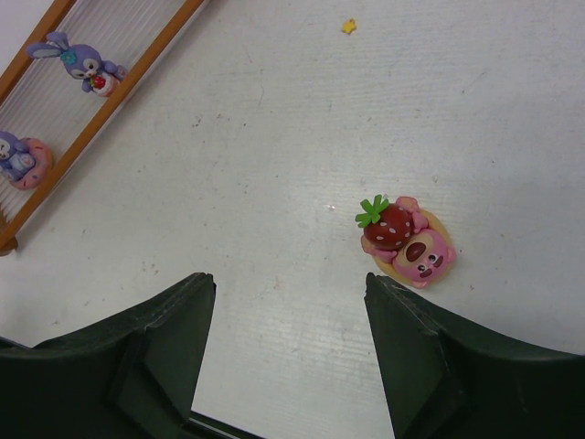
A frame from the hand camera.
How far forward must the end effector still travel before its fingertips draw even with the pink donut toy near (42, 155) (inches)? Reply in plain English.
It's 9 inches.
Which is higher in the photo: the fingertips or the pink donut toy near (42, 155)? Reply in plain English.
In the photo, the pink donut toy near (42, 155) appears higher than the fingertips.
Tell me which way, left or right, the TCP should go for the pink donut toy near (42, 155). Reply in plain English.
Hmm, left.
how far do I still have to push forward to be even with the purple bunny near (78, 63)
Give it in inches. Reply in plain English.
Approximately 10 inches.
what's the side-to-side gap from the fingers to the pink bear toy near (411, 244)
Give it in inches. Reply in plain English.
3 inches to the right, approximately.
